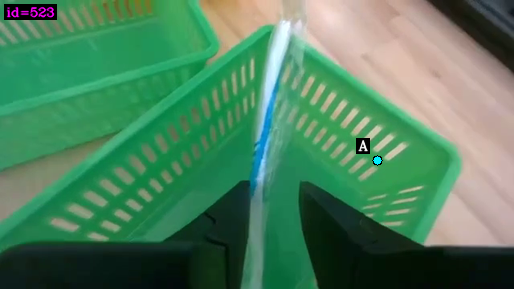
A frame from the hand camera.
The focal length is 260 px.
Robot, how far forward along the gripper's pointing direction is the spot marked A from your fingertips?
35 mm
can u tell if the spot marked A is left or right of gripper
Right
